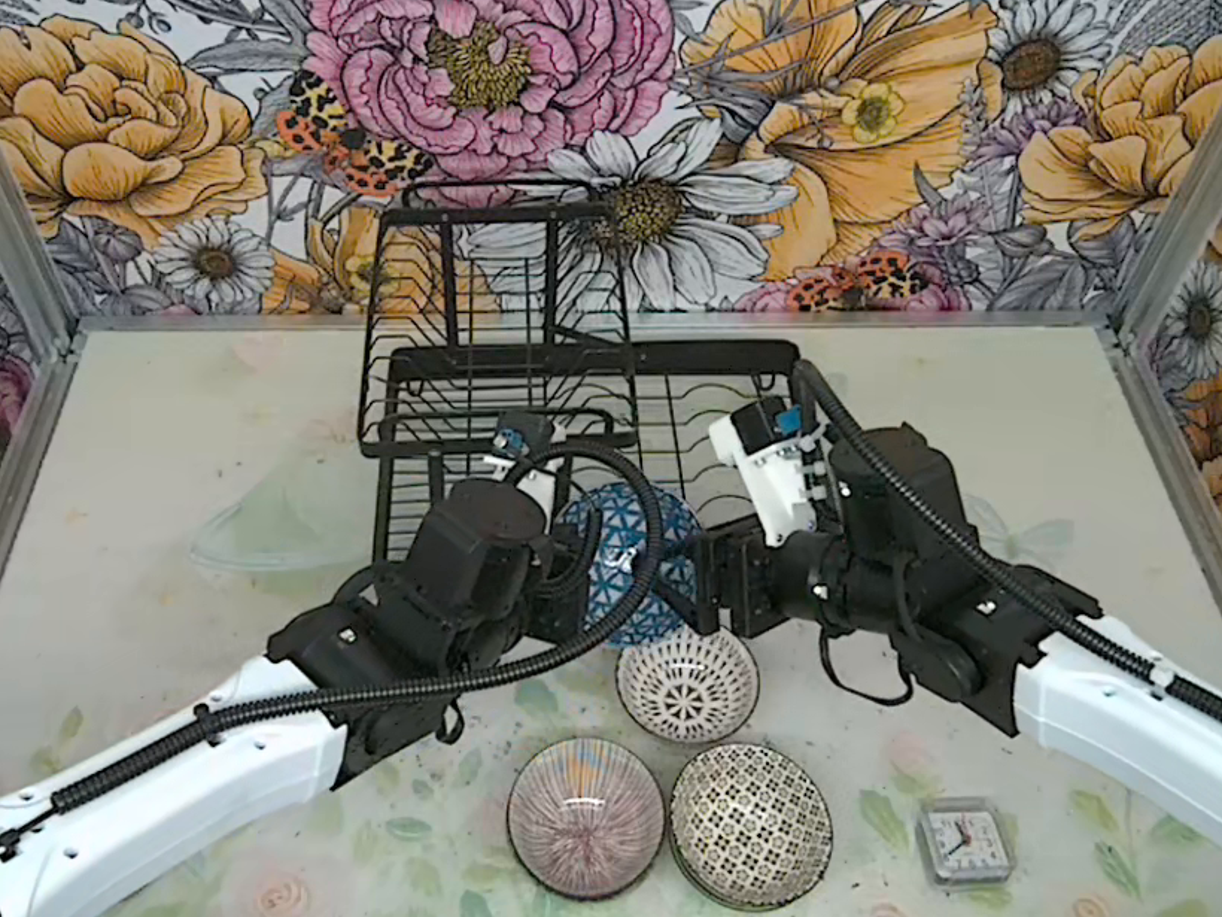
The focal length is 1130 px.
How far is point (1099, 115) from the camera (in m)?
1.09
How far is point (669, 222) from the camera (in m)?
1.18
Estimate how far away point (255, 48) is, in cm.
102.9
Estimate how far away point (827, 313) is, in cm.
128.9
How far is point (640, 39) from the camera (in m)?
1.02
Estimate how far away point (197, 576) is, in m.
1.04
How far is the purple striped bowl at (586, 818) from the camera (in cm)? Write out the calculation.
Opposite edges: (514, 783), (657, 854)
Real size ≈ 11.6 cm
Size in pixels = sqrt((657 - 514)^2 + (854 - 783)^2) = 160 px
Depth = focal length * real size / size in pixels = 1130 * 11.6 / 160 = 81.9 cm
